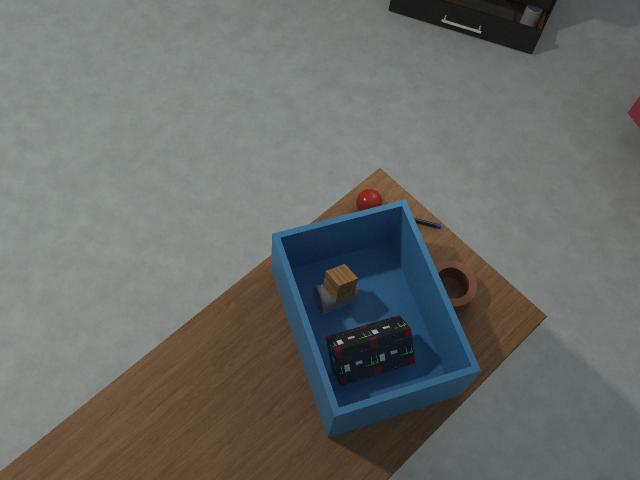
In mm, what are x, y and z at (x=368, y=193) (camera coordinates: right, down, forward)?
(113, -109, 1750)

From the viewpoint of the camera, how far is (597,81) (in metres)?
2.995

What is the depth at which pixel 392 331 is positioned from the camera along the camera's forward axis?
1.544 m

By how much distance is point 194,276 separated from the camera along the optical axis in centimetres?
248.0

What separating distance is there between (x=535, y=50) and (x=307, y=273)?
6.002 ft

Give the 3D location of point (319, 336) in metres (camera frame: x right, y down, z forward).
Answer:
(-0.001, 0.210, 1.635)

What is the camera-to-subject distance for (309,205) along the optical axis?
2.636 meters

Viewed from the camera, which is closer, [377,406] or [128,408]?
[377,406]

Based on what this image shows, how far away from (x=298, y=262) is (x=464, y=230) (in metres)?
1.098

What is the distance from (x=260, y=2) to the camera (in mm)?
3067

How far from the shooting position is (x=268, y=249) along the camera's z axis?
254.5 cm

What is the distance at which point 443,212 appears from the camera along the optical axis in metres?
2.661

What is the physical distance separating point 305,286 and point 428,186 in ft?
3.754

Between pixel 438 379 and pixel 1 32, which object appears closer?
pixel 438 379

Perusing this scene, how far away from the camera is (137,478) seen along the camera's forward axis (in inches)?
58.04

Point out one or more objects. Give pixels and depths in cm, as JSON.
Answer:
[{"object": "box", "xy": [370, 350], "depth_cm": 153.5}]

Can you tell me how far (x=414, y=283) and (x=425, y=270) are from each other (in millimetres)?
98

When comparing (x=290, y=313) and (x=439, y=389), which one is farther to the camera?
(x=290, y=313)
